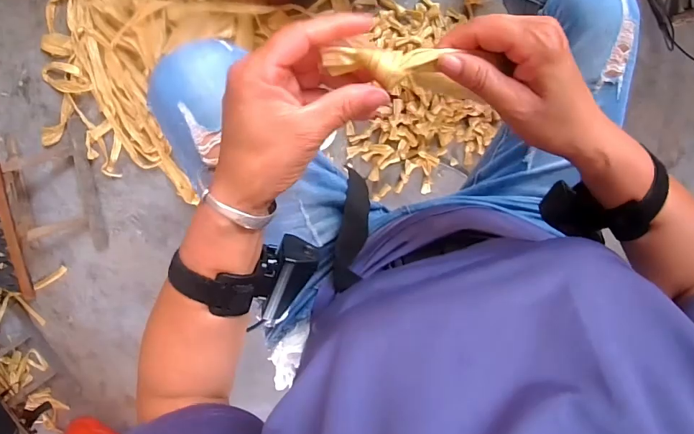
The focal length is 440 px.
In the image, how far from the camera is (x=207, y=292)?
29.4 cm

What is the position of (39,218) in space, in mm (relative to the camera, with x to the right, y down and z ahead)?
(-828, 31, 993)

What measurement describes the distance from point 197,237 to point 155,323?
0.09 metres

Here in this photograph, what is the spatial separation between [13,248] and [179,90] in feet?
1.93

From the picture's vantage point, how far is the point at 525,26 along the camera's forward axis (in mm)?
224

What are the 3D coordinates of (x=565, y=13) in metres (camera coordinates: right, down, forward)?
(0.240, -0.205, 0.393)

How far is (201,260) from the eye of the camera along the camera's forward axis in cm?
28.2

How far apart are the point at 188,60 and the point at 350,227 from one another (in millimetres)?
228

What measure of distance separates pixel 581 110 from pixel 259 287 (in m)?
0.25

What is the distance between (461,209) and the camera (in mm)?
434

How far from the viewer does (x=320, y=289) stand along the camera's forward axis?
445mm

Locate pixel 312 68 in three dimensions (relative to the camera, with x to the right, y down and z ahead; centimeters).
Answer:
(-2.2, -9.6, 27.5)

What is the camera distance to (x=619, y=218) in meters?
0.28

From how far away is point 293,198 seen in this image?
43.1 cm

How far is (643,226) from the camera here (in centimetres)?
27.7

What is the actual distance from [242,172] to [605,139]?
229mm

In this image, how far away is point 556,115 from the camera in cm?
23.7
